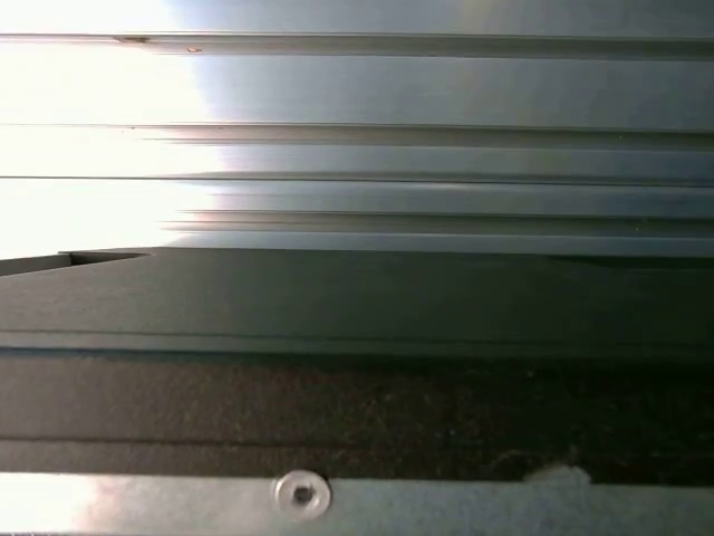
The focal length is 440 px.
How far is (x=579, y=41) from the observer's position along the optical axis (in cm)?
19.3

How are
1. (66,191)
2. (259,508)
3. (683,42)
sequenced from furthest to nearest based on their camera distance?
(66,191) > (683,42) > (259,508)

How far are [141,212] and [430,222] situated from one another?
143 millimetres

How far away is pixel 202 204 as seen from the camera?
0.216 m

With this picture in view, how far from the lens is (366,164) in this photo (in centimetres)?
20.9

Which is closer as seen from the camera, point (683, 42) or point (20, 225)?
point (683, 42)

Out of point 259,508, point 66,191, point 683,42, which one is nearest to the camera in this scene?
point 259,508

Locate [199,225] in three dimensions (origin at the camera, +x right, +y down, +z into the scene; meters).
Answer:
(-0.078, -0.024, 0.218)

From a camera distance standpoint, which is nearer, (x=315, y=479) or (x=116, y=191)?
(x=315, y=479)

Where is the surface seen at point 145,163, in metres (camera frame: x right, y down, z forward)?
(-0.102, -0.053, 0.212)

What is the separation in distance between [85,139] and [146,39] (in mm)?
56

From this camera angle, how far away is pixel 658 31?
191 millimetres

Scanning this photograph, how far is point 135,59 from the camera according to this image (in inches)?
7.84

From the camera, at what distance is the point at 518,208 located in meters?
0.211

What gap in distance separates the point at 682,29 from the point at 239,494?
24.7 cm

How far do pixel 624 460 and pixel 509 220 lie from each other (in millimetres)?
166

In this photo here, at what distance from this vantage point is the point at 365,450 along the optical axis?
0.061m

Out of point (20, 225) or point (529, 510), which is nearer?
point (529, 510)

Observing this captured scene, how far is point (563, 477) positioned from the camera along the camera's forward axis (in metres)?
0.061

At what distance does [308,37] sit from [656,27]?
0.153 meters

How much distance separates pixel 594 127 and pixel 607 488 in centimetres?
18.3

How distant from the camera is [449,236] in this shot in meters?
0.215

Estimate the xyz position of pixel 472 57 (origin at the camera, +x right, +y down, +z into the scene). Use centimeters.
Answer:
(5.2, -9.6, 19.6)
